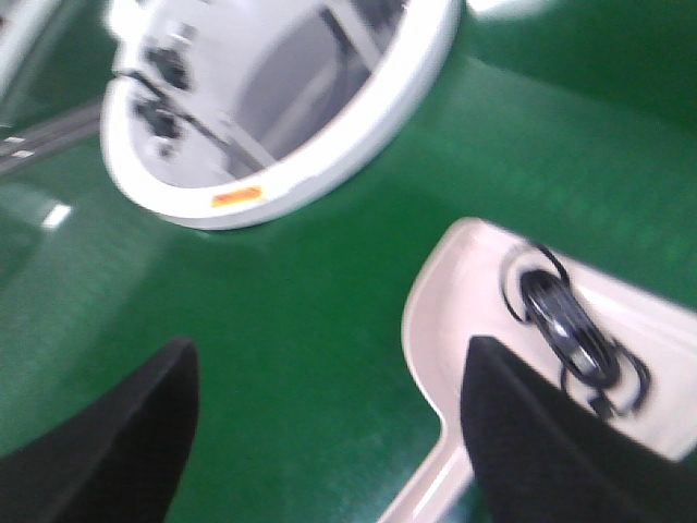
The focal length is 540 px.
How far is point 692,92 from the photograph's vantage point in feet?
1.490

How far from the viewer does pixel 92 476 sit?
0.233ft

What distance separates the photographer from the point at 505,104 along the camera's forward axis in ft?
1.784

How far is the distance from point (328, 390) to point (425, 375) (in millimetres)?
121

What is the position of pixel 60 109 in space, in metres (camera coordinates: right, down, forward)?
(-0.537, -0.251, 1.068)

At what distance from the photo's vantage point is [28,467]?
7.3 cm

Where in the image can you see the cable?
[565, 326]

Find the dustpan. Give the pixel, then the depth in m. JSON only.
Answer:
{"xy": [467, 305], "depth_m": 0.465}

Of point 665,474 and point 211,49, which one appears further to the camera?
point 211,49

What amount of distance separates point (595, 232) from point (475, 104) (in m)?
0.192

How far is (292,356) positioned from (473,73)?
0.354 m

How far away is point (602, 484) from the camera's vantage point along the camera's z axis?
67 mm

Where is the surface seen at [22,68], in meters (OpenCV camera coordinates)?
(-0.732, -0.397, 1.277)

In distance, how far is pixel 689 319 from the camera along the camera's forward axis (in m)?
0.379

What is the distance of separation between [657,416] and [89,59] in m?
1.136

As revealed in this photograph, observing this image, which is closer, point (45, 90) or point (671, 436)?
point (671, 436)

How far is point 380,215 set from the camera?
0.559 metres

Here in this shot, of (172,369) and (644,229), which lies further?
(644,229)

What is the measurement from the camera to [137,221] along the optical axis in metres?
0.767
